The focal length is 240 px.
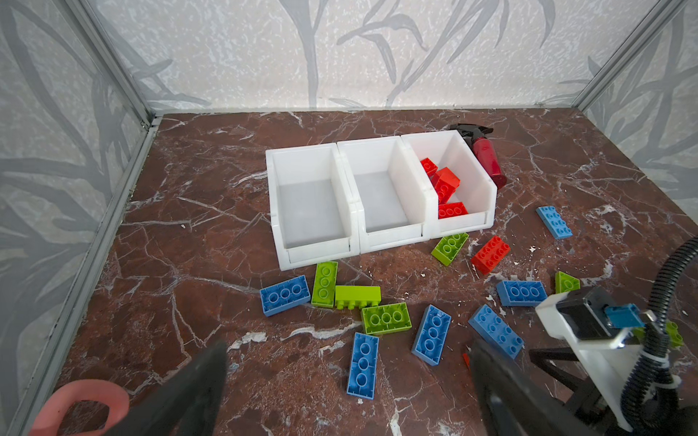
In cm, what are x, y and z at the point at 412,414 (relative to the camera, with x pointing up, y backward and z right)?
(-22.6, -29.9, 7.9)

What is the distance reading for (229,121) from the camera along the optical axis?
0.555 metres

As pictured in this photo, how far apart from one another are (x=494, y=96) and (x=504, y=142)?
18.7cm

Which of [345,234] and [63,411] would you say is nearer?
[63,411]

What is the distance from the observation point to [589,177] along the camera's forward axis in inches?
22.05

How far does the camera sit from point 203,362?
81 millimetres

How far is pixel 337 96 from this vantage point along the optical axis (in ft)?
2.052

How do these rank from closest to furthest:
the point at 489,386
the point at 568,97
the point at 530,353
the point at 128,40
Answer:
1. the point at 489,386
2. the point at 530,353
3. the point at 128,40
4. the point at 568,97

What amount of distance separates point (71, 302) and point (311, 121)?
20.41 inches

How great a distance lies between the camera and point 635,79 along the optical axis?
0.635 m

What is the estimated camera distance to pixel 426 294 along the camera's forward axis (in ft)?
1.251

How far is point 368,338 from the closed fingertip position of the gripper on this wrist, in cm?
25.0

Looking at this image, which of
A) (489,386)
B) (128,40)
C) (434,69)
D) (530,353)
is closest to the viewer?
(489,386)

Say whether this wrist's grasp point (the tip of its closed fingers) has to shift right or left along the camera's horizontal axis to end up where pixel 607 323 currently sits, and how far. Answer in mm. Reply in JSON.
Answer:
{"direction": "right", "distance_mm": 213}

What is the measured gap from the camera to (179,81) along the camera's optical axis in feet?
1.776

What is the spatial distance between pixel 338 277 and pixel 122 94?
0.578 meters

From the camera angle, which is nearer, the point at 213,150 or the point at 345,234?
the point at 345,234

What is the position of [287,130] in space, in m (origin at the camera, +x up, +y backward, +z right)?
(0.183, -0.553, -0.137)

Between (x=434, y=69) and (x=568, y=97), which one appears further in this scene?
(x=568, y=97)

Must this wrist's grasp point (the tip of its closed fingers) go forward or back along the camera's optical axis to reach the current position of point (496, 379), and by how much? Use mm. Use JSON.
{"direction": "back", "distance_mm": 17}

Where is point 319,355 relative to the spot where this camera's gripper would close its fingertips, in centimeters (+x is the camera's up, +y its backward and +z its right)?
(-12.1, -23.0, -3.7)

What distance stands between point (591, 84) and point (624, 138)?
172mm

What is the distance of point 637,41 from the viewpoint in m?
0.612

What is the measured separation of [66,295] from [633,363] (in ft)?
2.242

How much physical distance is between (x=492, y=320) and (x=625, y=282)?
0.944 ft

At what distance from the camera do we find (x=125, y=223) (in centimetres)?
39.9

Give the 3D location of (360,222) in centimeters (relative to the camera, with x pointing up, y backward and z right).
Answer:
(-0.8, -36.4, 1.9)
